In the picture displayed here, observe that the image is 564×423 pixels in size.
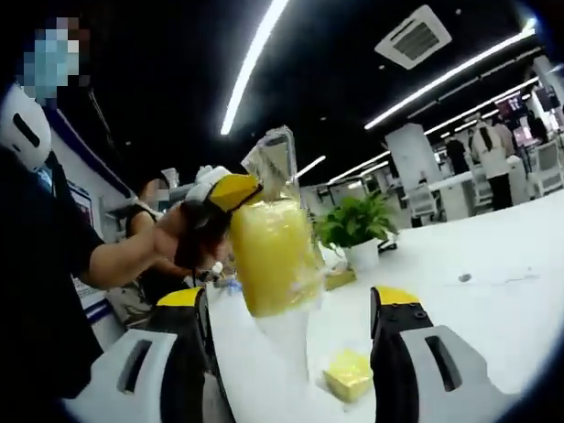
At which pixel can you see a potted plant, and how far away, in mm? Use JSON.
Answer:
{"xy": [359, 229], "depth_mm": 690}

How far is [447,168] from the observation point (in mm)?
3589

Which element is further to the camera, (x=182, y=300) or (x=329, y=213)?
(x=329, y=213)

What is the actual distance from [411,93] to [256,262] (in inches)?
168.58

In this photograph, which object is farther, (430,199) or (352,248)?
(430,199)

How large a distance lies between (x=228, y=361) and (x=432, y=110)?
6233mm

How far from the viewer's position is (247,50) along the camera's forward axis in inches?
53.58

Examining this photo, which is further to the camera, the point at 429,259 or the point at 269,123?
the point at 269,123

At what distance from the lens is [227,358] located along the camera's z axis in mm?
399

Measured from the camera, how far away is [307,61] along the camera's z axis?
200.5 cm

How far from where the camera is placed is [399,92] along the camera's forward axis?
2738mm

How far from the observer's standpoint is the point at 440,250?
53.7cm

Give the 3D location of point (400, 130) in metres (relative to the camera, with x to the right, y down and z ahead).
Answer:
(3.345, -2.274, 4.383)

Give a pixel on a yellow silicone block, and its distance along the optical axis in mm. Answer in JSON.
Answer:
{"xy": [272, 256], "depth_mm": 96}

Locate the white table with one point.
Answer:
(505, 264)

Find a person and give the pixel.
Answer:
(34,291)

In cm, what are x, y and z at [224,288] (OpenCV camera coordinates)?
(-38.7, 52.3, 119.5)

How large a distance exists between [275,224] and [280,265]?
0.021 m

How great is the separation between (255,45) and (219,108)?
1374 mm

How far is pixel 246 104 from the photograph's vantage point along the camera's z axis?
2663 millimetres

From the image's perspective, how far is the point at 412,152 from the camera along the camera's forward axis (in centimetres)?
424.2
